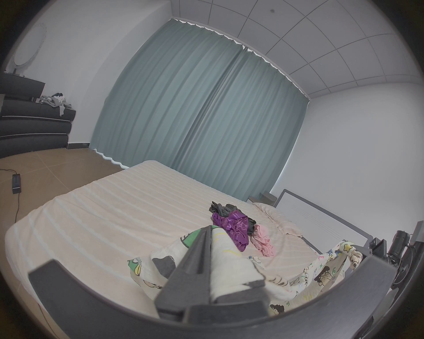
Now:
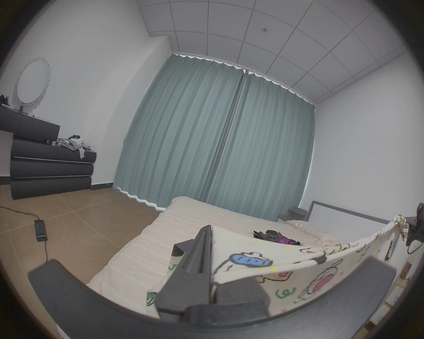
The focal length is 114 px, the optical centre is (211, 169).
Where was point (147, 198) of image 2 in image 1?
[121, 161]
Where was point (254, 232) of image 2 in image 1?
[212, 203]
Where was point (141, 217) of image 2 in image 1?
hidden
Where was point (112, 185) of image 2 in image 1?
[88, 145]
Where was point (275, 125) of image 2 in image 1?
[262, 107]
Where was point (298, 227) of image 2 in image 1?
[263, 210]
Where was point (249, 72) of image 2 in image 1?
[248, 49]
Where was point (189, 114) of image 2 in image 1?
[174, 80]
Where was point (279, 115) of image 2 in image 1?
[269, 98]
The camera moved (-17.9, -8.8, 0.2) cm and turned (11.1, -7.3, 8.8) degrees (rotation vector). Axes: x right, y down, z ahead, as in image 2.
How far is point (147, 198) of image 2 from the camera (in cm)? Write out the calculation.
Same point in image 1: (121, 161)
Lens distortion: too large to triangulate
Depth by eye ≈ 167.3 cm
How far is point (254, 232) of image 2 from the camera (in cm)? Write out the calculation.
Same point in image 1: (212, 203)
Lens distortion: too large to triangulate
Depth by eye ≈ 84.3 cm
